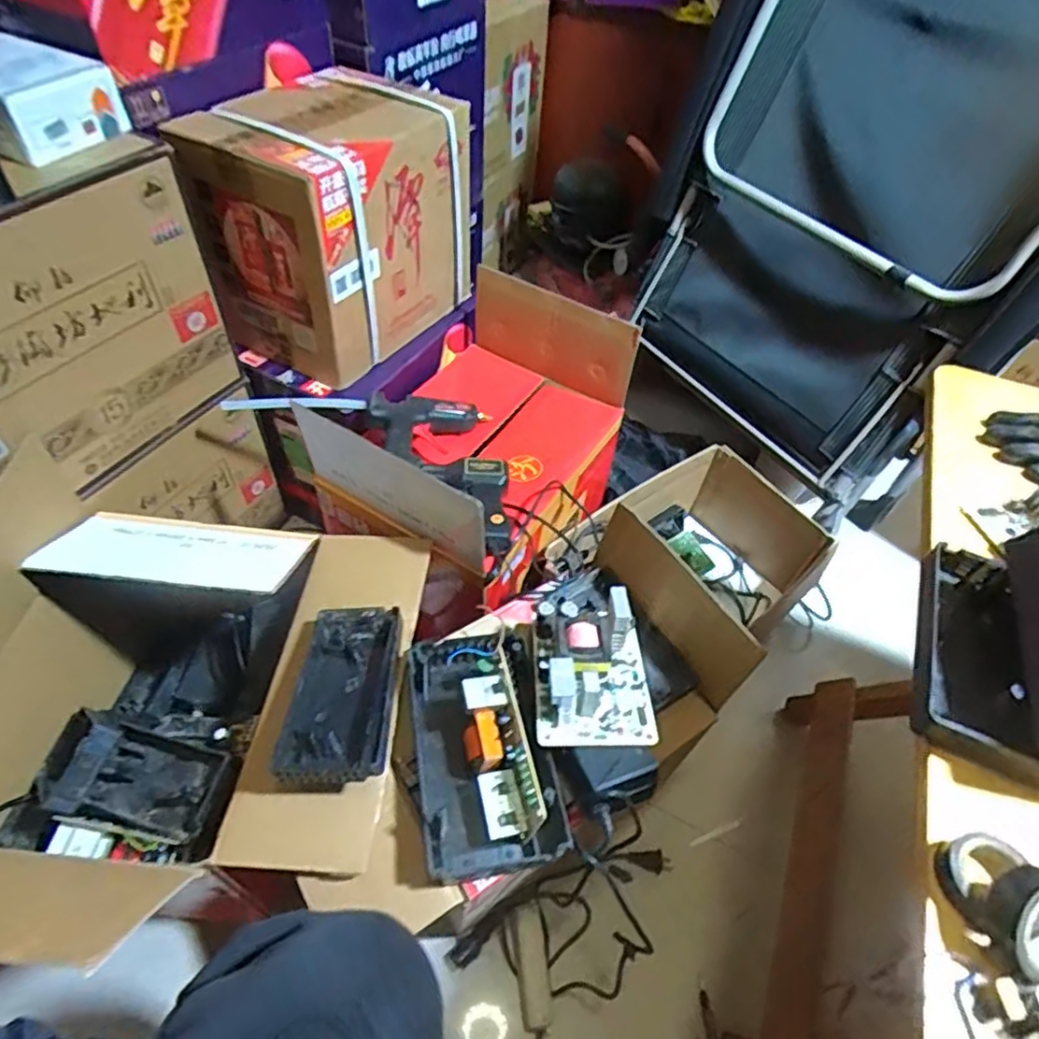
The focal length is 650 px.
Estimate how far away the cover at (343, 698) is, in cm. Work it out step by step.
Opposite edges: (347, 608), (324, 791)
Physical size ≈ 18.0 cm
Size in pixels = √((347 - 324)² + (791 - 608)²) = 184 px
Distance from the camera = focal length × physical size / size in pixels = 650 × 18.0 / 184 = 63.6 cm
